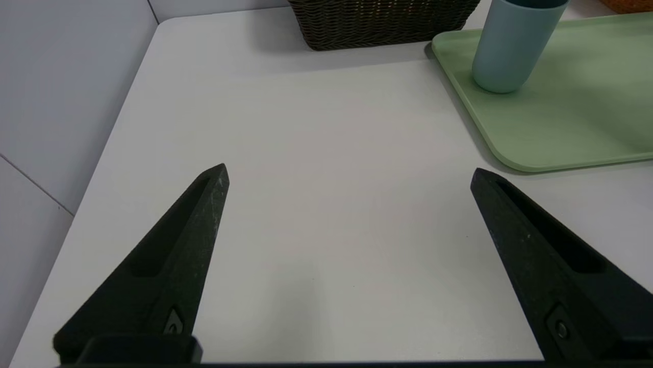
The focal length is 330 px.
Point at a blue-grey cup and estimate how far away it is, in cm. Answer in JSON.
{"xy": [522, 19], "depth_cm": 32.7}
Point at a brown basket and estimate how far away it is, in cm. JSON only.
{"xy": [341, 23], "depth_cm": 44.6}
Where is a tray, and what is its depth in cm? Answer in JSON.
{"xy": [572, 121], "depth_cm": 36.6}
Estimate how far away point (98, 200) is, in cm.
33.6
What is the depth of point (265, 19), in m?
0.564
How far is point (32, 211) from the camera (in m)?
0.293
